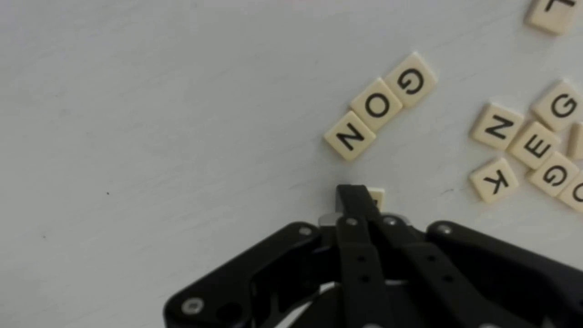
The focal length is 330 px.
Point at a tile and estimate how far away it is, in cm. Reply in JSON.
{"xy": [411, 80], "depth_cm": 15.5}
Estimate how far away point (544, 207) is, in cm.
17.9
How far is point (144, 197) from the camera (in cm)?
17.4
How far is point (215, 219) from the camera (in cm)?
17.8
